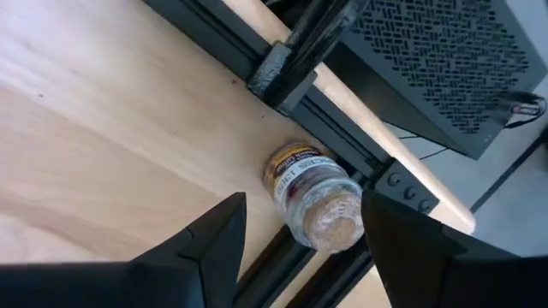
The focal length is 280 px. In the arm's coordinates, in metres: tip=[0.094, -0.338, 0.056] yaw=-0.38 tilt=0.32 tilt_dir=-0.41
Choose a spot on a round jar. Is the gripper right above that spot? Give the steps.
Round jar: at (318, 198)
Spot straight below the gripper: (259, 149)
Offset right in the picture ≈ 0.014 m
Offset up in the picture ≈ -0.008 m
Picture right, in the arm's axes = (cos(yaw), sin(yaw)) = (cos(-0.38), sin(-0.38)) = (0.929, -0.371)
Picture up, in the arm's axes = (-sin(yaw), cos(yaw)) = (0.371, 0.929)
Move = offset right × picture right + offset up × picture up = 0.014 × (0.929, -0.371) + (-0.008) × (0.371, 0.929) = (0.010, -0.013) m
Goal = tip + move = (0.094, -0.338) + (0.010, -0.013) = (0.104, -0.351) m
Length of the move = √(0.010² + (-0.013)²) = 0.016 m
Lined up (within 0.02 m)? 0.016 < 0.02, so yes
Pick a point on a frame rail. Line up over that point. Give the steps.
Frame rail: at (256, 51)
Spot straight below the gripper: (259, 149)
Offset right in the picture ≈ -0.008 m
Offset up in the picture ≈ 0.055 m
Picture right, in the arm's axes = (cos(yaw), sin(yaw)) = (cos(-0.38), sin(-0.38)) = (0.929, -0.371)
Picture up, in the arm's axes = (-sin(yaw), cos(yaw)) = (0.371, 0.929)
Move = offset right × picture right + offset up × picture up = -0.008 × (0.929, -0.371) + 0.055 × (0.371, 0.929) = (0.013, 0.054) m
Goal = tip + move = (0.094, -0.338) + (0.013, 0.054) = (0.107, -0.284) m
Length of the move = √(0.013² + 0.054²) = 0.056 m
Lined up before moving (within 0.02 m)? 0.056 ≥ 0.02, so no
